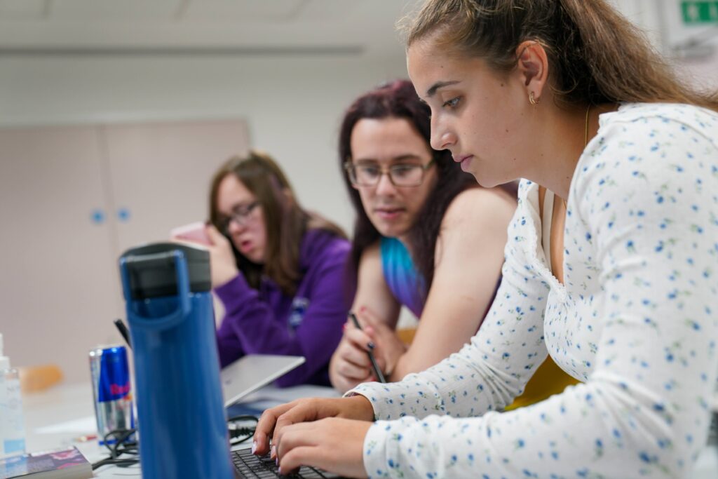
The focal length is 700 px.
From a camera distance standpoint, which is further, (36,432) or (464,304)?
(36,432)

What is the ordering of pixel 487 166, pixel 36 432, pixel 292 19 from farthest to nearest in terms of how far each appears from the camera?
pixel 292 19
pixel 36 432
pixel 487 166

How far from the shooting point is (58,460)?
1.01 m

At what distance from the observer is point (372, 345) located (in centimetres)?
136

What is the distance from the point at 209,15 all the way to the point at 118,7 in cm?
46

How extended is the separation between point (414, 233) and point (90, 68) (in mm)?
3269

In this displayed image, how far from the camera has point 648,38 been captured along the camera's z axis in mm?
909

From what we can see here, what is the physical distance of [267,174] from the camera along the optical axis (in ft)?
7.02

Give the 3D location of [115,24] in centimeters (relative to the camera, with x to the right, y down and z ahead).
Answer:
(-125, -110, 361)

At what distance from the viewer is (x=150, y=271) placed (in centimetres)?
66

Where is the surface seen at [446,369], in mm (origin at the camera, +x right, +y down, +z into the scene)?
(131, 193, 1048)

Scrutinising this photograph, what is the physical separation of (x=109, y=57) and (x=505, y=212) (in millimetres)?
3433

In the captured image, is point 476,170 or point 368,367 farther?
point 368,367

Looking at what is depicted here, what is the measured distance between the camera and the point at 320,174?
461cm

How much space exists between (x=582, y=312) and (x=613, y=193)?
236 millimetres

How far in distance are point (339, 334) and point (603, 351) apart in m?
1.27

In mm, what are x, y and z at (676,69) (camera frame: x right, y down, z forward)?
(416, -222, 921)

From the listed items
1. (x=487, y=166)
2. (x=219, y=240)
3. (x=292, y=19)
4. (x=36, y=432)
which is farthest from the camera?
(x=292, y=19)

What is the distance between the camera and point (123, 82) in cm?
416

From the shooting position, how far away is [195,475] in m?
0.68

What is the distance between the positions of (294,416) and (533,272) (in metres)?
0.39

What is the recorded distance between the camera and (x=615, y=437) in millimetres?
615

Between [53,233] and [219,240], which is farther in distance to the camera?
[53,233]
